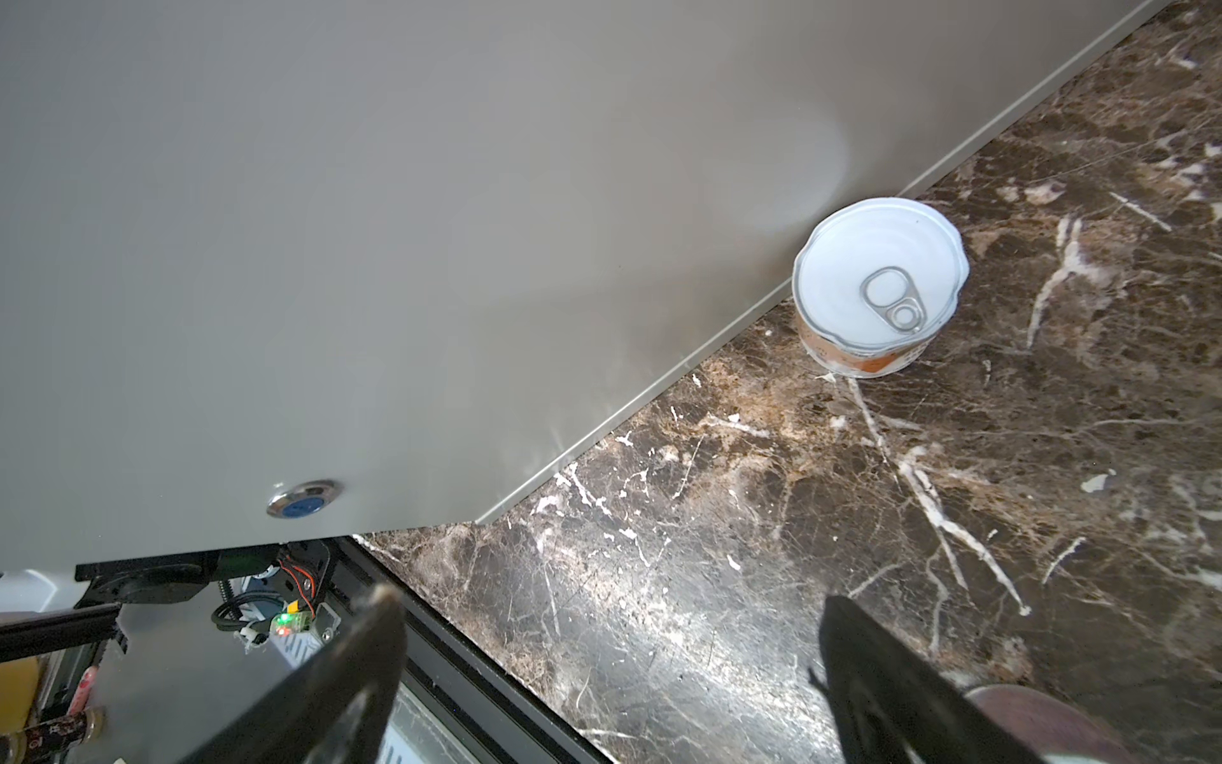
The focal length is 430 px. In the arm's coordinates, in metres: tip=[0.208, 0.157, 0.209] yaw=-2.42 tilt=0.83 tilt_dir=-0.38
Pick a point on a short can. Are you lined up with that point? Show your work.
Short can: at (876, 284)
Where the gripper would land if it went straight down: (747, 539)
Gap right in the image ≈ 0.081 m
Gap up in the image ≈ 0.119 m
Image right, in the arm's axes = (cos(yaw), sin(yaw)) = (cos(-2.42), sin(-2.42)) = (-0.751, -0.661)
Image up, in the arm's axes = (-sin(yaw), cos(yaw)) = (0.661, -0.751)
Move = gap right × image right + gap up × image up = 0.081 × (-0.751, -0.661) + 0.119 × (0.661, -0.751) = (0.018, -0.143) m
Goal = tip + move = (0.208, 0.157) + (0.018, -0.143) = (0.226, 0.014) m
Length of the move = √(0.018² + (-0.143)²) = 0.144 m
Lined up (within 0.02 m)? 0.144 ≥ 0.02, so no
